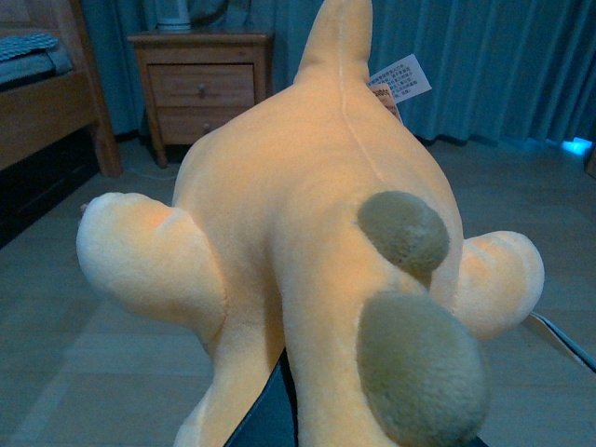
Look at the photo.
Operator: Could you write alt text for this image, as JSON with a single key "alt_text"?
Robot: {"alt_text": "Close-up of a large pale orange stuffed toy with a white tag, in a bedroom with a wooden nightstand and teal curtains."}
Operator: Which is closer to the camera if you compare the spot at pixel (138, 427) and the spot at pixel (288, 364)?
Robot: The spot at pixel (288, 364).
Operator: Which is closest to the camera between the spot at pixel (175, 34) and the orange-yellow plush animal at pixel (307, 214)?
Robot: The orange-yellow plush animal at pixel (307, 214).
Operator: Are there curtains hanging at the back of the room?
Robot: Yes, blue-green ones.
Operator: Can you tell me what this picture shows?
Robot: A big pale orange plush toy with greenish-grey patches fills the view in a bedroom, with a wooden nightstand, part of a bed and blue-green curtains behind it.
